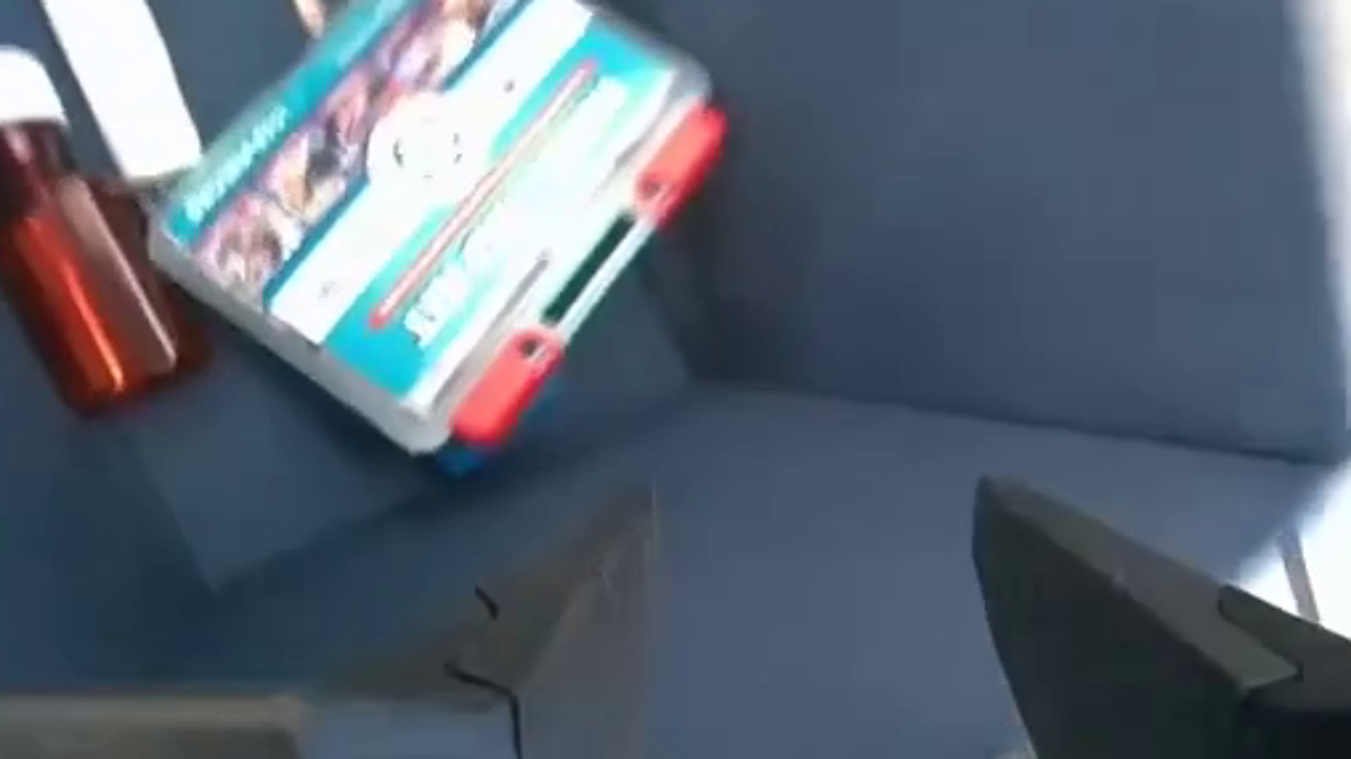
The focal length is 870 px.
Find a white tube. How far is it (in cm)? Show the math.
Location: (110, 41)
Edges: (65, 59), (156, 17)
Size in the image = sqrt((156 - 65)**2 + (59 - 17)**2) = 100 px
Physical size ~ 3.0 cm
Distance from the camera = focal length * physical size / size in the image = 870 * 3.0 / 100 = 26.1 cm
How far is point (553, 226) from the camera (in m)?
0.264
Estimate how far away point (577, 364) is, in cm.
34.1
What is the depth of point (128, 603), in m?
0.226
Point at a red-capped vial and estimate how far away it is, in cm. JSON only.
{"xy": [62, 250], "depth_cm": 24.7}
